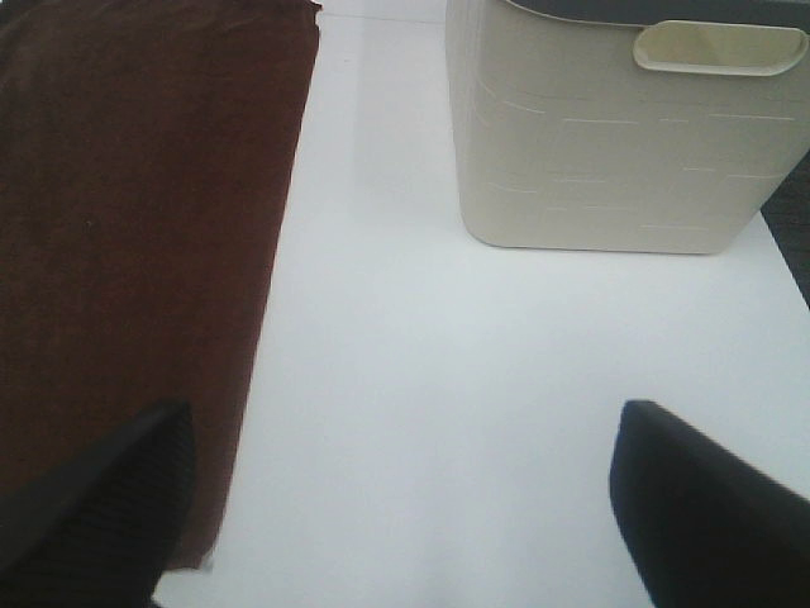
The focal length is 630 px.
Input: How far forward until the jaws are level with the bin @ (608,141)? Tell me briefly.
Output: Still 293 millimeters.
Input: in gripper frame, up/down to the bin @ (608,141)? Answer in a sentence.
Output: Offset is 13 millimeters up.
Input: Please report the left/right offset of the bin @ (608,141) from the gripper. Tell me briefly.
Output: About 131 millimeters right, I think.
